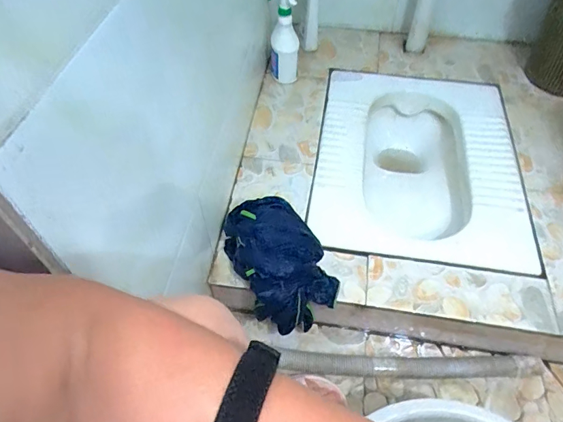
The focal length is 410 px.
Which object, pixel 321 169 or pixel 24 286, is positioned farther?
pixel 321 169

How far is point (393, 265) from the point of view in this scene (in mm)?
709

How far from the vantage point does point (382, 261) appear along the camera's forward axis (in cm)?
71.3

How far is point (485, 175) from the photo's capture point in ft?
2.764

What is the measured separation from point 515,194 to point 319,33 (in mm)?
616

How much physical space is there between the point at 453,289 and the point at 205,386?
0.574 meters

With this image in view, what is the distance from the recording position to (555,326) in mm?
647

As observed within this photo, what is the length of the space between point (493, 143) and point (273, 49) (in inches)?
21.29

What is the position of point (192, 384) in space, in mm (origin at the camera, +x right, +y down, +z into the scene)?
(-44, 87, 206)

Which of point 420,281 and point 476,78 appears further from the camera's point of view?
point 476,78

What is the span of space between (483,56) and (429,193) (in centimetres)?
41.1

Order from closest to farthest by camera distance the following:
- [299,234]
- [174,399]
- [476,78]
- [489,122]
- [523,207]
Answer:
[174,399] < [299,234] < [523,207] < [489,122] < [476,78]

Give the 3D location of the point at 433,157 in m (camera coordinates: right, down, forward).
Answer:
(0.369, -0.130, 0.996)

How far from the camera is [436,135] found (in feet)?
3.287

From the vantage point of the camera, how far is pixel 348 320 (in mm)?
736

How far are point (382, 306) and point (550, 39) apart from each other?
2.650 feet

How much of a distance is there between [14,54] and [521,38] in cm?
113.1

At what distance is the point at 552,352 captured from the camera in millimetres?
711

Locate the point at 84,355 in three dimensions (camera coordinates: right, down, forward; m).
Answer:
(-0.097, 0.072, 0.203)

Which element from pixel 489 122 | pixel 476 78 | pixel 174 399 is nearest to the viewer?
pixel 174 399

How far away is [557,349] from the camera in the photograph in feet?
2.317

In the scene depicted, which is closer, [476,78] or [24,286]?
[24,286]

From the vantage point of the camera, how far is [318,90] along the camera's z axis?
0.986 m
